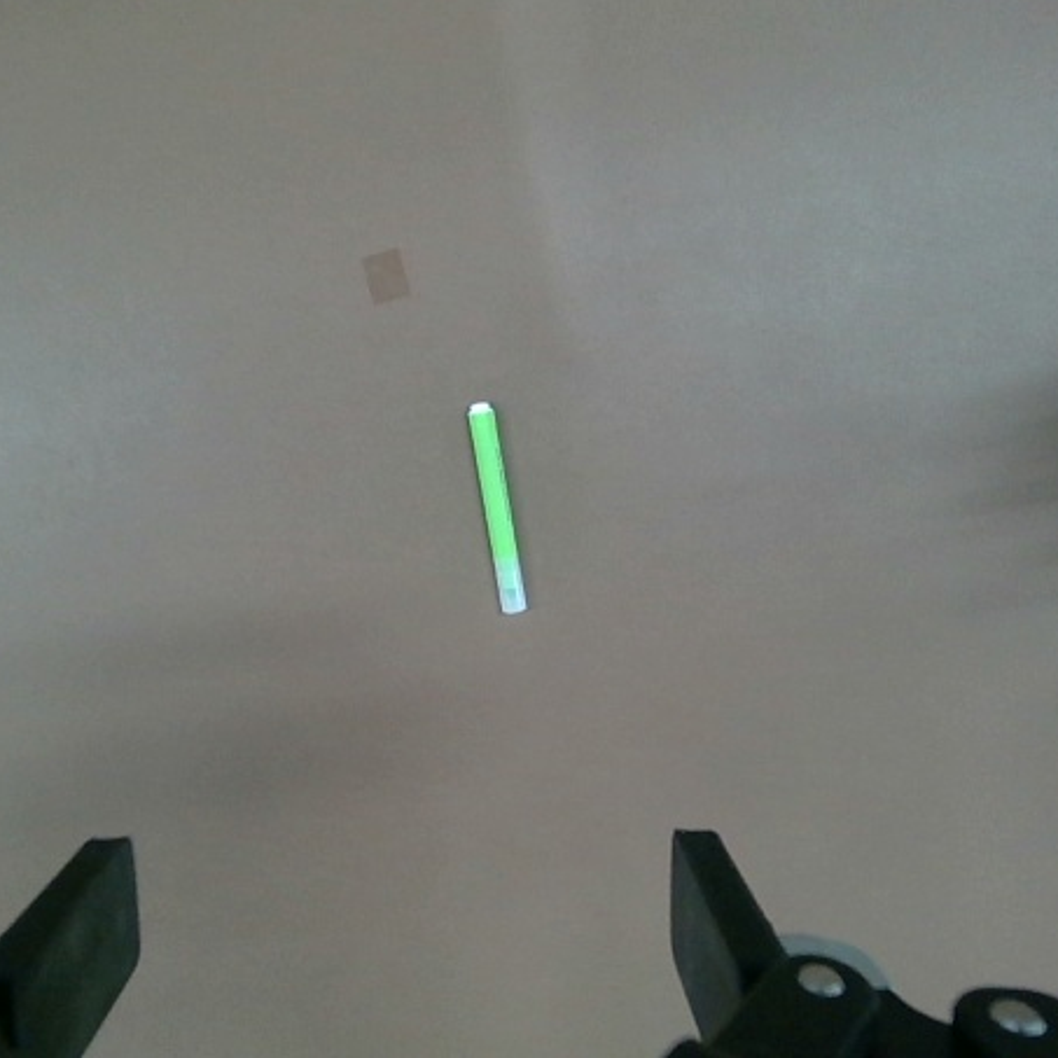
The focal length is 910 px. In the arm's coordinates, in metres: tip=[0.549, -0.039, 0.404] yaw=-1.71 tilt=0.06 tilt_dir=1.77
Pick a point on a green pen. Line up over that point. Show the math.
Green pen: pixel (482, 416)
Where the gripper would land: (486, 535)
Offset right in the image ≈ -0.002 m
Offset up in the image ≈ 0.074 m
Image right, in the arm's axes = (cos(yaw), sin(yaw)) = (cos(-1.71), sin(-1.71)) = (-0.139, -0.990)
Image up, in the arm's axes = (-sin(yaw), cos(yaw)) = (0.990, -0.139)
Move = offset right * image right + offset up * image up = -0.002 * (-0.139, -0.990) + 0.074 * (0.990, -0.139) = (0.074, -0.008) m
New position = tip + move = (0.549, -0.039) + (0.074, -0.008) = (0.623, -0.047) m
Length of the move = sqrt(0.074^2 + (-0.008)^2) = 0.074 m
Lined up before the move (within 0.02 m)? 0.074 >= 0.02, so no
